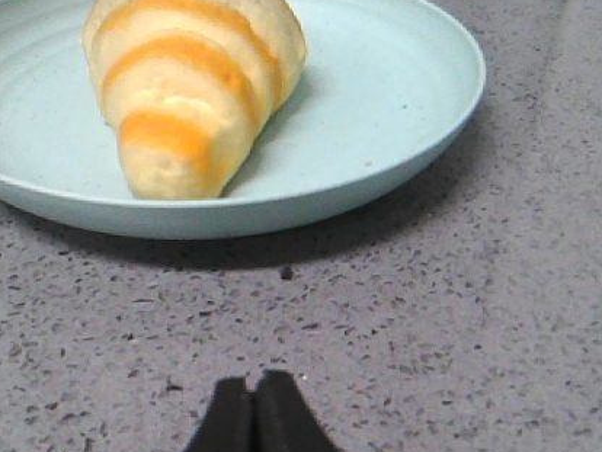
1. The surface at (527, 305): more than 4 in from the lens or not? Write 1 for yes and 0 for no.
1
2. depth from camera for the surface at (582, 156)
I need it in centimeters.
Approximately 25.7 cm
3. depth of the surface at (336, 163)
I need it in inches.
Approximately 9.6 in
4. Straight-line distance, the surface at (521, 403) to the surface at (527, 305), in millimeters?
Approximately 34 mm
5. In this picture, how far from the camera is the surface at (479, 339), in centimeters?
Approximately 18.4 cm
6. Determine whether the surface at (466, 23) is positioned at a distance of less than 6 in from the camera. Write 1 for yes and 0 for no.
0
